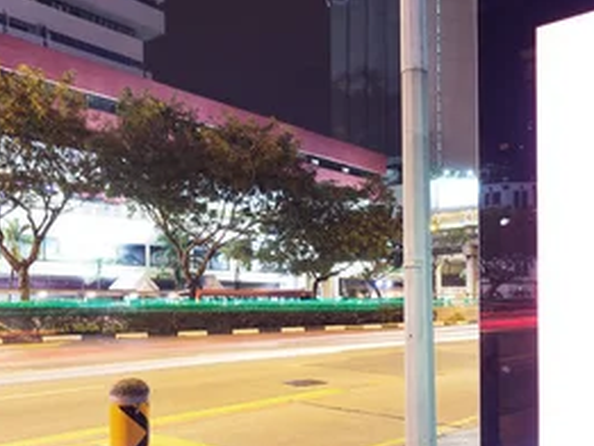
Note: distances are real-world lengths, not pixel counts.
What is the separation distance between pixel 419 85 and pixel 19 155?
2525 cm

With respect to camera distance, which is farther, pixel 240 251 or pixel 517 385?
pixel 240 251

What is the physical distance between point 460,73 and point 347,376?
56.2 metres

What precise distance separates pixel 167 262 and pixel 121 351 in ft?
103

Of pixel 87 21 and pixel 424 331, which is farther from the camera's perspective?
pixel 87 21

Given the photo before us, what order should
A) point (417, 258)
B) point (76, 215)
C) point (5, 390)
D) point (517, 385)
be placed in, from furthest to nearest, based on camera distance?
point (76, 215) → point (5, 390) → point (417, 258) → point (517, 385)

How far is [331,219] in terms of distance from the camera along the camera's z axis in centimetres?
3531

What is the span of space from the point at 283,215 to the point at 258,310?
197 inches

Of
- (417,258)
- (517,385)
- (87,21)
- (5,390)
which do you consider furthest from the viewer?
(87,21)

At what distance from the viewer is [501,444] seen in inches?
101

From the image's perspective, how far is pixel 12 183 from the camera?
90.1ft

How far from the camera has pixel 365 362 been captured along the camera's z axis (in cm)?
1531

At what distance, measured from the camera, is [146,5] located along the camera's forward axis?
7386 centimetres

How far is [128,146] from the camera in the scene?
2904 centimetres

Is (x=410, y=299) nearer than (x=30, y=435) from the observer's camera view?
Yes

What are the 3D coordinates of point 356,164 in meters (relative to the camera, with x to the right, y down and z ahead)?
(6.08, -5.51, 65.73)

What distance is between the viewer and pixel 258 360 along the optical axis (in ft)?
53.7

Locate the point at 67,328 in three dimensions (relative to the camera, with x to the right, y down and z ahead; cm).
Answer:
(-838, 418, 2739)

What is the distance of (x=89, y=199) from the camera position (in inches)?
1206

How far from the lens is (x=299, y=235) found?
34521mm

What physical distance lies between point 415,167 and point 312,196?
1160 inches

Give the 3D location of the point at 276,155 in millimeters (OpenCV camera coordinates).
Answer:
(-673, -2941, 31721)

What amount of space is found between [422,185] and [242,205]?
2804 cm
